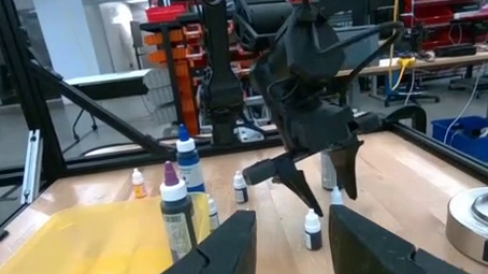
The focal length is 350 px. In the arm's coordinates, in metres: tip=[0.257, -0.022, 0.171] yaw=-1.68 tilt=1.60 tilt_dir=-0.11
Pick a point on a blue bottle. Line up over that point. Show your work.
Blue bottle: pixel (187, 155)
Going straight down, the gripper lands: below the picture
Error right in the picture ≈ -0.139 m
Error up in the picture ≈ 0.415 m
Picture right, in the arm's axes = (cos(yaw), sin(yaw)) = (cos(-1.68), sin(-1.68)) = (-0.109, -0.994)
Picture up, in the arm's axes = (-sin(yaw), cos(yaw)) = (0.994, -0.109)
Move = error right × picture right + error up × picture up = -0.139 × (-0.109, -0.994) + 0.415 × (0.994, -0.109) = (0.428, 0.093) m
New position = tip + move = (0.257, -0.022) + (0.428, 0.093) = (0.685, 0.071) m
Length of the move = √(0.428² + 0.093²) = 0.438 m
Lined up before the move (within 0.02 m)? 0.438 ≥ 0.02, so no
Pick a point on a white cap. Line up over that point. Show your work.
White cap: pixel (312, 217)
Going straight down, the gripper lands: below the picture
Error right in the picture ≈ 0.030 m
Error up in the picture ≈ 0.250 m
Picture right, in the arm's axes = (cos(yaw), sin(yaw)) = (cos(-1.68), sin(-1.68)) = (-0.109, -0.994)
Picture up, in the arm's axes = (-sin(yaw), cos(yaw)) = (0.994, -0.109)
Move = error right × picture right + error up × picture up = 0.030 × (-0.109, -0.994) + 0.250 × (0.994, -0.109) = (0.245, -0.057) m
New position = tip + move = (0.257, -0.022) + (0.245, -0.057) = (0.502, -0.079) m
Length of the move = √(0.245² + (-0.057)²) = 0.252 m
Lined up before the move (within 0.02 m)? 0.252 ≥ 0.02, so no
